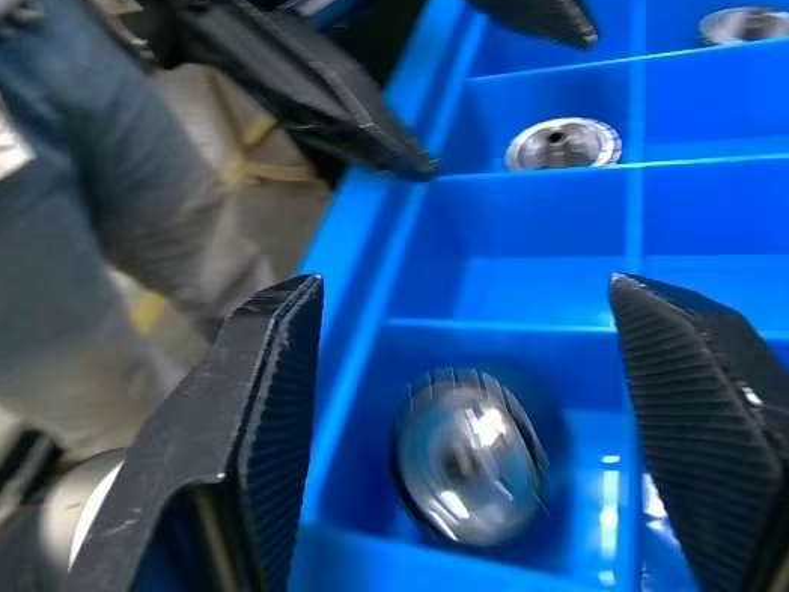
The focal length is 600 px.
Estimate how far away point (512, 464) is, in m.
0.112
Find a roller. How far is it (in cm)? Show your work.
Pixel: (469, 454)
Endpoints: (471, 369), (471, 547)
Size in the image = 547 − 369 = 178 px
True size ≈ 3.3 cm
Depth = focal length × true size ÷ size in the image = 600 × 3.3 ÷ 178 = 11.1 cm
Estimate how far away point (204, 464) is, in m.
0.061
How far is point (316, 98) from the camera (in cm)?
13.4
